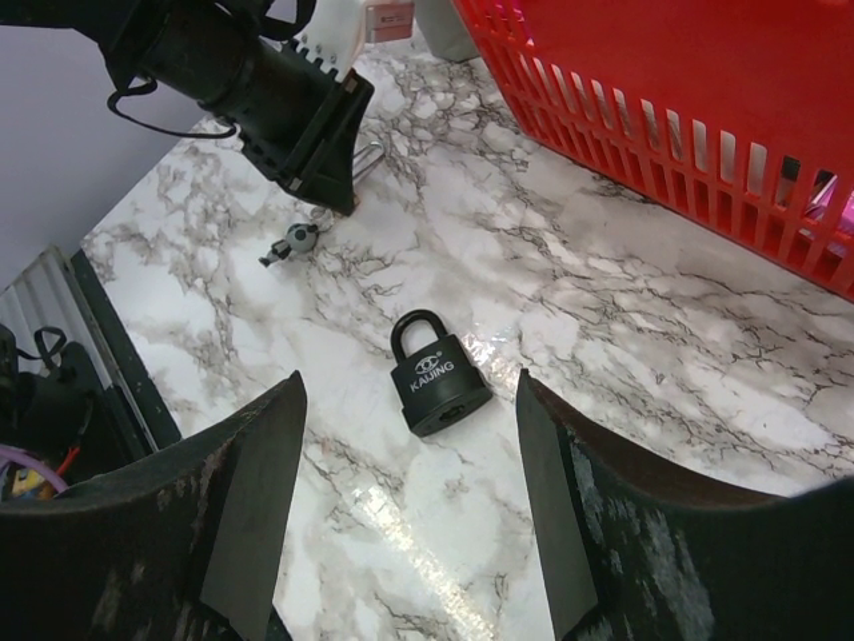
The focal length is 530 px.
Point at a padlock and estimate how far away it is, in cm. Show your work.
Position in the image: (441, 386)
Edge pixels: (397, 387), (463, 350)
Apparent span = sqrt((463 - 397)**2 + (387 - 350)**2) = 76 px
Actual span ~ 5.1 cm
Depth = focal length * actual span / apparent span = 530 * 5.1 / 76 = 35.6 cm
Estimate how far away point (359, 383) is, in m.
0.391
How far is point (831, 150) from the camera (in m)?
0.203
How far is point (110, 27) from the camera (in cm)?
25.9
